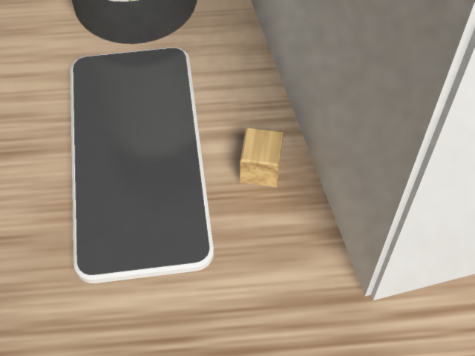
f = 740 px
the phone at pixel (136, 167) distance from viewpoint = 442 millimeters
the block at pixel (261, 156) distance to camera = 425 millimeters
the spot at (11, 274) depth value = 416 millimeters
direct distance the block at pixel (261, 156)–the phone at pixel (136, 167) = 76 millimeters
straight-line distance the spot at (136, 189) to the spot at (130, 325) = 81 millimeters
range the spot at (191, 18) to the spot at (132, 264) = 192 millimeters
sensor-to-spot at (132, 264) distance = 410 millimeters
